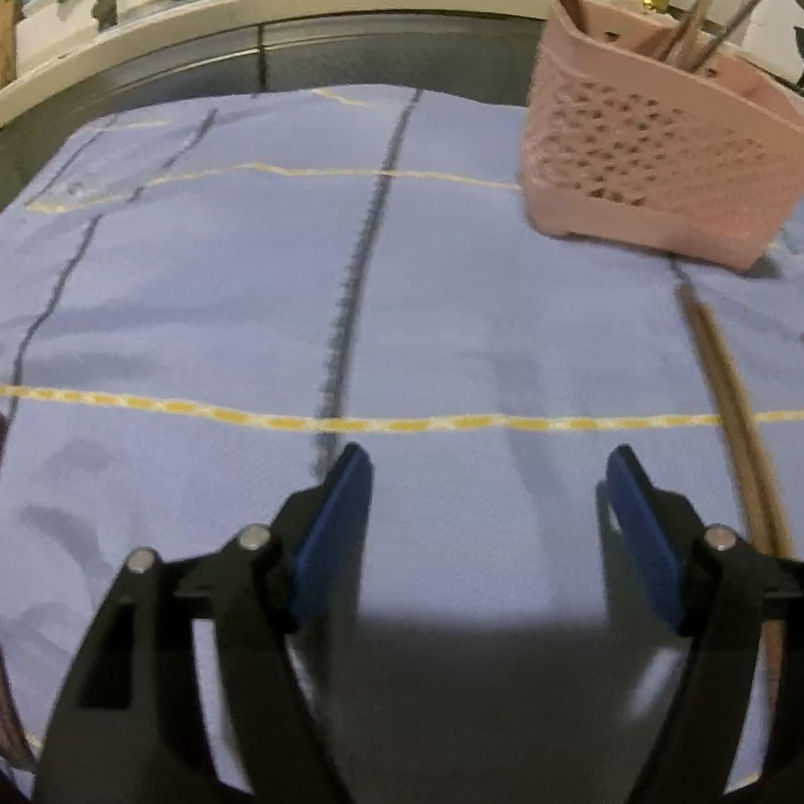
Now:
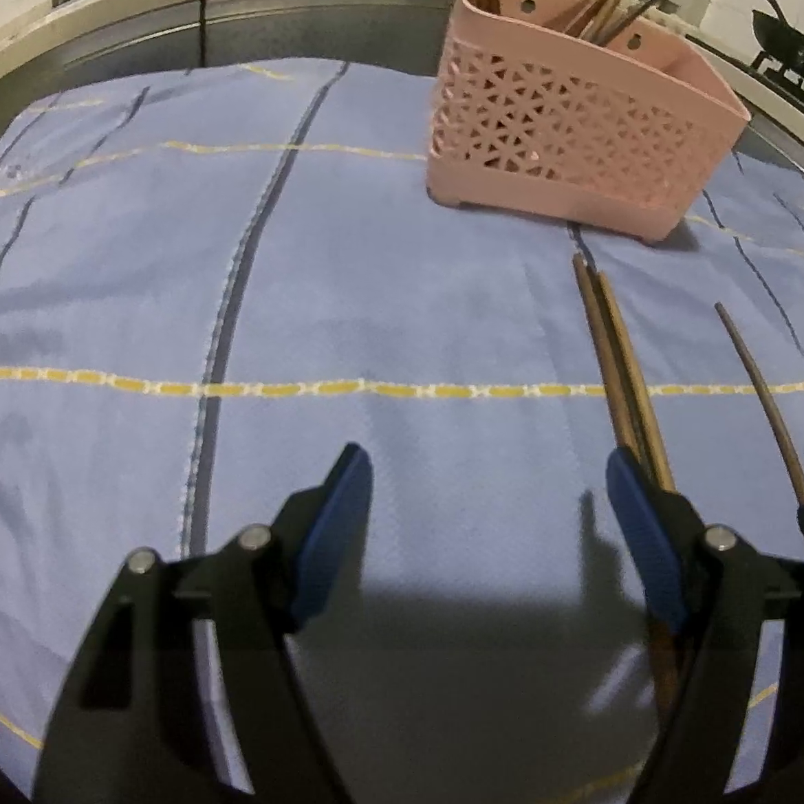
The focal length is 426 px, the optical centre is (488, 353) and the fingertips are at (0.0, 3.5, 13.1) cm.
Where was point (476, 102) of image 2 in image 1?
[584, 132]
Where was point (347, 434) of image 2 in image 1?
[482, 471]
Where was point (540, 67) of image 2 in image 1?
[646, 99]
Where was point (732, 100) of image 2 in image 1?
out of view
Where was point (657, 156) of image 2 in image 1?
[746, 185]
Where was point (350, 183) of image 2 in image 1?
[451, 211]
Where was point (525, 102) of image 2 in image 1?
[630, 133]
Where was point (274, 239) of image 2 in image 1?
[384, 267]
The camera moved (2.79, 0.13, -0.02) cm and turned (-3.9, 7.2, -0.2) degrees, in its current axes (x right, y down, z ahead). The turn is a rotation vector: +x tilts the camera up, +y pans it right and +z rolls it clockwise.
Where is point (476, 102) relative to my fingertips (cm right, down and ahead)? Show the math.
Match in image 1: (584, 132)
Lens distortion: too large to triangulate
Depth by eye ≈ 16.5 cm
Right of the camera ≈ -0.6 cm
Down from the camera ≈ -11.1 cm
Offset = (right, down, depth) - fingertips = (-0.6, -11.1, 16.5) - (0.0, 3.5, 13.1) = (-0.6, -14.6, 3.4) cm
Between the fingers? no
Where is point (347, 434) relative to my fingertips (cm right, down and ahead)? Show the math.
Match in image 1: (482, 471)
Lens distortion: too large to triangulate
Depth by eye ≈ 13.1 cm
Right of the camera ≈ -4.6 cm
Down from the camera ≈ 2.6 cm
Offset = (right, down, depth) - fingertips = (-4.6, 2.6, 13.1) - (0.0, 3.5, 13.1) = (-4.6, -0.9, 0.0) cm
Between the fingers? maybe
